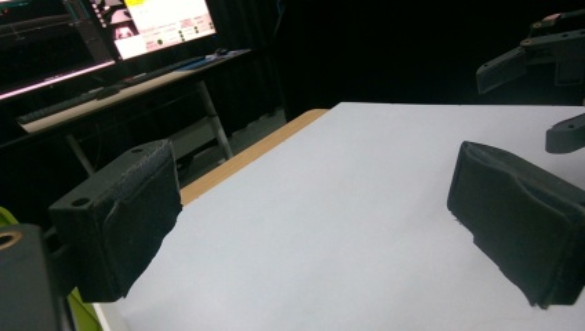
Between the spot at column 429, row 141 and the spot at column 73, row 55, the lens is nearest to the spot at column 429, row 141.
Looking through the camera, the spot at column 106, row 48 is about 4.8 feet away.
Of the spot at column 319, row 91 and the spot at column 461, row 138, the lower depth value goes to the spot at column 461, row 138.
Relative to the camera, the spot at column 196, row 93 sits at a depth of 6.9 feet.
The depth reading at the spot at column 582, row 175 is 1.0 feet.
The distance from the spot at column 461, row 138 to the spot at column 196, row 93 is 6.4 feet.
